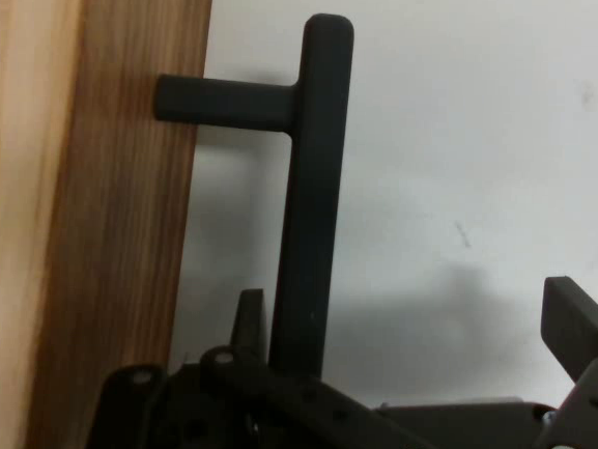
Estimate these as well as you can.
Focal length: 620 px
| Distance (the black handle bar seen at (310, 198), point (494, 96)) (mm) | 100 |
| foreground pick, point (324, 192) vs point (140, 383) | point (140, 383) |
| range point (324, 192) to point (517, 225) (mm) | 90 |
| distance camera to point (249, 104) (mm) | 177 |
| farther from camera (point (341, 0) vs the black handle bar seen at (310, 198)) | point (341, 0) |
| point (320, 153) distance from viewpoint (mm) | 168 |
